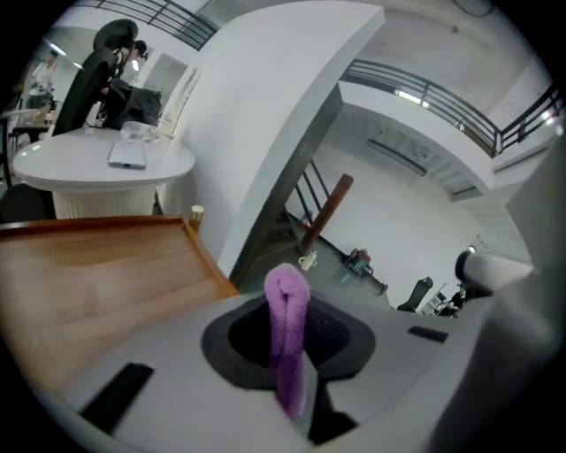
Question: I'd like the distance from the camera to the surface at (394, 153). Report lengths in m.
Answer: 1.676 meters

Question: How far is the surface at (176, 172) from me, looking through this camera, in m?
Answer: 0.232 meters

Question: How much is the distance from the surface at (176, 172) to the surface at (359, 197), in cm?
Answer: 296.8 centimeters

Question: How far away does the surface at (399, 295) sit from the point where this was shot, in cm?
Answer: 223.7 centimeters

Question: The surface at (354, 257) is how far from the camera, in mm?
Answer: 2478 millimeters

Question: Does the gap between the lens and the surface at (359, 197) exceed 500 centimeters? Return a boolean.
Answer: False

